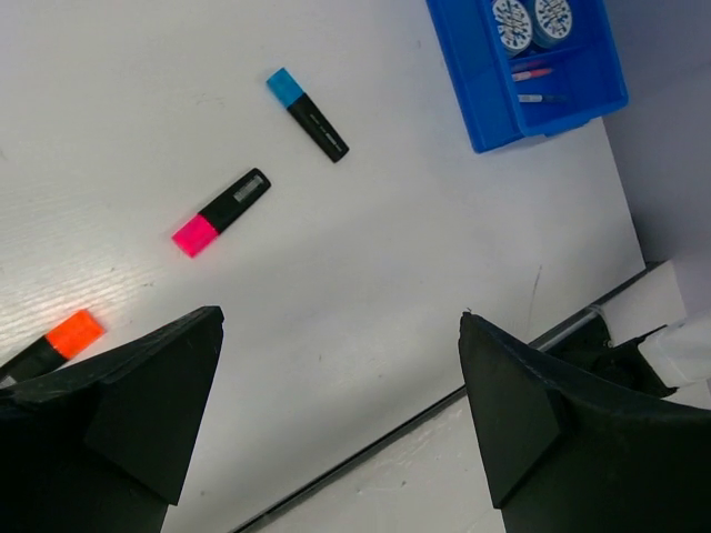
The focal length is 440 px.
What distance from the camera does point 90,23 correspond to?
0.374m

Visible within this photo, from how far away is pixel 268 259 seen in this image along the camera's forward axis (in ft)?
1.411

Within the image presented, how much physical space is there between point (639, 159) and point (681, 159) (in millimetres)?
57

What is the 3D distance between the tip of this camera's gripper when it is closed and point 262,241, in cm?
29.5

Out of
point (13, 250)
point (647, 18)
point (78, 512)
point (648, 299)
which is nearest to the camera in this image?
point (78, 512)

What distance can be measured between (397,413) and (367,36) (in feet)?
1.394

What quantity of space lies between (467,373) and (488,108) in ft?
1.446

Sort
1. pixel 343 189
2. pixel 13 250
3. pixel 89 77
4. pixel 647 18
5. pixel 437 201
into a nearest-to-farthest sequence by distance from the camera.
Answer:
pixel 13 250, pixel 89 77, pixel 343 189, pixel 437 201, pixel 647 18

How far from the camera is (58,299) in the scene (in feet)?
1.162

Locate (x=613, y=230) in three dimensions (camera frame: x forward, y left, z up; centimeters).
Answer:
(65.5, -39.1, 6.1)

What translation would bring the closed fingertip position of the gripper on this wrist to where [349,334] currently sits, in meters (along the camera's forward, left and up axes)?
(0.313, 0.000, -0.051)

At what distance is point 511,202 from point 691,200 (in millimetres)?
300

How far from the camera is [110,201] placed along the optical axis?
374 mm

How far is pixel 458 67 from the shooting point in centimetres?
52.0

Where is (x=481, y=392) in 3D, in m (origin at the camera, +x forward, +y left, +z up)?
(0.121, -0.035, -0.034)

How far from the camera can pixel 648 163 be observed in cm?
66.6

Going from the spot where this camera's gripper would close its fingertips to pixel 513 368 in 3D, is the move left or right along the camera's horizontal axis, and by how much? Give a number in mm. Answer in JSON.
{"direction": "right", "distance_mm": 41}

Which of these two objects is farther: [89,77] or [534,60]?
[534,60]

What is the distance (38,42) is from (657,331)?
636 mm

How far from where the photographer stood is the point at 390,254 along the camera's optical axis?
0.488 m

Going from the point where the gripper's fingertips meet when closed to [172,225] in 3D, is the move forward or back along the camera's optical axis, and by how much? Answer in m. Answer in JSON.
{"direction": "forward", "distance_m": 0.245}

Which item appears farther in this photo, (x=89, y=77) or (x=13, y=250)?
(x=89, y=77)

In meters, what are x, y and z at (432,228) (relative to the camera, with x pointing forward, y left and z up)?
(0.514, -0.091, 0.050)

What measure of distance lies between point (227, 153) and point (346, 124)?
0.134 meters

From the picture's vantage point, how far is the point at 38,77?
35.6 centimetres

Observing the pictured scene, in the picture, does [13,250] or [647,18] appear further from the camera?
[647,18]

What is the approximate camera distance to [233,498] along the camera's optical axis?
1.329 feet
